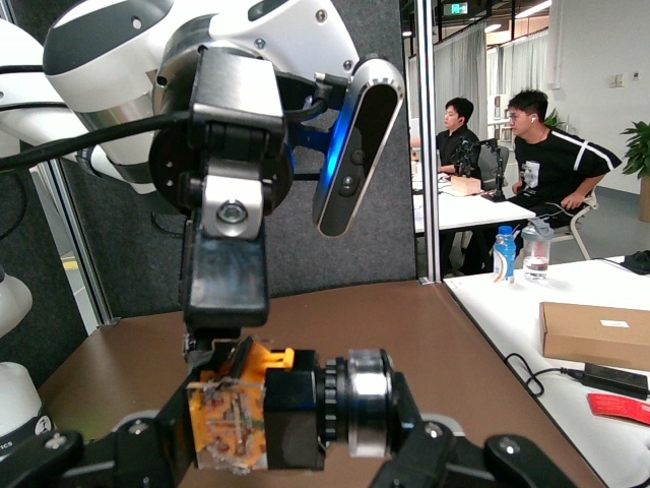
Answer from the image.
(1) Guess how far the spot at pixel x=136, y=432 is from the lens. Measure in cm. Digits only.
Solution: 10.9
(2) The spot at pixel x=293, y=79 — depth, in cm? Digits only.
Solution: 20.1
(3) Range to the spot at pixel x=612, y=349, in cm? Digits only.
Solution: 86.9
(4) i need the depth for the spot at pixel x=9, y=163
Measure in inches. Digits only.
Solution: 6.7
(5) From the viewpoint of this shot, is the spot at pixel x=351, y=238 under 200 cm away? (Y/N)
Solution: Y.
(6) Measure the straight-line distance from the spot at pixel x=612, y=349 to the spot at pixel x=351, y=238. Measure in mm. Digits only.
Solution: 810
